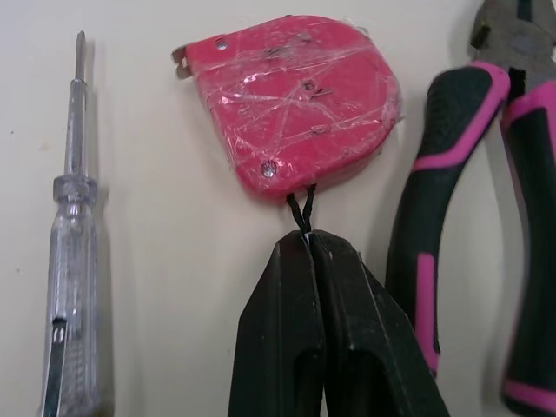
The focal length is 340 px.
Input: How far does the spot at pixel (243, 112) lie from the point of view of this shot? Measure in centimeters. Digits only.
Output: 10.3
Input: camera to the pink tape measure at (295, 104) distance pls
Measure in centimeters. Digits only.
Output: 10.3
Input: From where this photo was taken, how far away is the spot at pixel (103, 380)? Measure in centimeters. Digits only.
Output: 9.3
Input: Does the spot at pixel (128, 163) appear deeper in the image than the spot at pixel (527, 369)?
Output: Yes.
